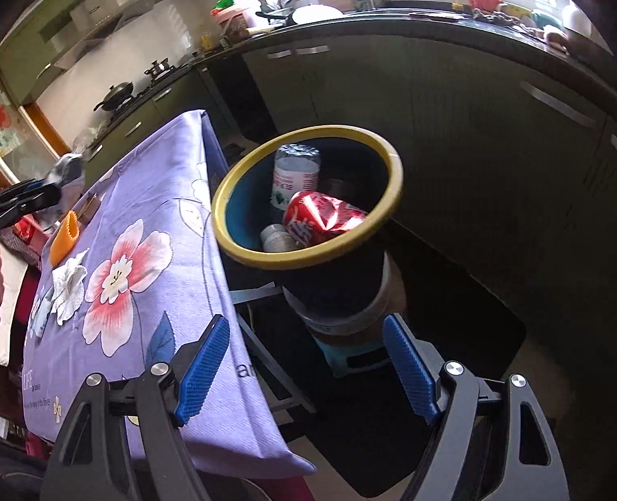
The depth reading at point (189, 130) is 371 mm.
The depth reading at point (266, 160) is 352 mm.
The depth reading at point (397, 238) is 917 mm.
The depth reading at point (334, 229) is 279 mm.
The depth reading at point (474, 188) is 475 mm.
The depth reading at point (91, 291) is 222 mm.
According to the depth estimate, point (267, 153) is 349 mm from the camera.
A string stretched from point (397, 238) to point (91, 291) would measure 935 mm.
